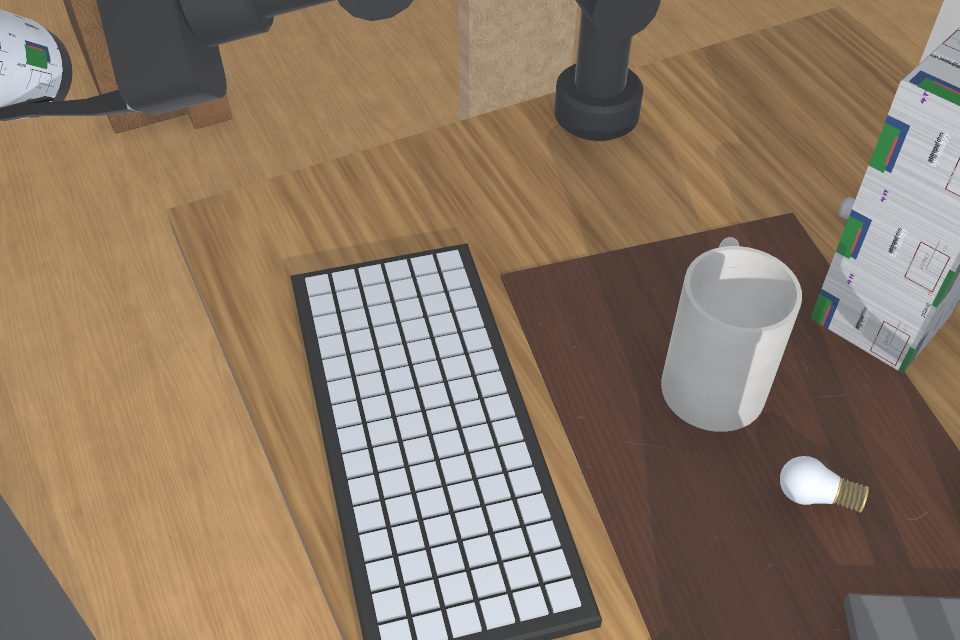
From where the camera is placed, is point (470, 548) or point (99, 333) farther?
point (99, 333)

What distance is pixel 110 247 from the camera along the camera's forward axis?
175.0 cm

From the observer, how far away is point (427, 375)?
0.681 m

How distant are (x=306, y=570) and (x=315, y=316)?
74.2cm

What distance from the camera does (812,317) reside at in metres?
0.732

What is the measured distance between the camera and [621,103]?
837 millimetres

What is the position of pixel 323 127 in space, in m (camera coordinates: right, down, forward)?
(-0.293, -0.360, 1.956)

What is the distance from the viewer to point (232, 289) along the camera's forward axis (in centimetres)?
75.1

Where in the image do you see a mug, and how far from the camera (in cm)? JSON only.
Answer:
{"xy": [719, 355], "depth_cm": 61.7}

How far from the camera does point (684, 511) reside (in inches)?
24.96

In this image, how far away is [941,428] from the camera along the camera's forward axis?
0.675 meters

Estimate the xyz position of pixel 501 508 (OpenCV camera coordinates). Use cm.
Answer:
(1.3, 11.1, 61.7)

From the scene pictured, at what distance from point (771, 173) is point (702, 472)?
0.972ft

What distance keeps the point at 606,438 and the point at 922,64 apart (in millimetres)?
288

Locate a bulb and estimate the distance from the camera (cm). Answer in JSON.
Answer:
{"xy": [819, 485], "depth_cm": 61.8}

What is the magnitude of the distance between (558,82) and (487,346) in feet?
0.895

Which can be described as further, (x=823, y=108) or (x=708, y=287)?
(x=823, y=108)

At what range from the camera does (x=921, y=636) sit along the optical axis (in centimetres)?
56.8

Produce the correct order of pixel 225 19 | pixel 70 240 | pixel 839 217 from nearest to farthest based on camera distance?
pixel 225 19
pixel 839 217
pixel 70 240
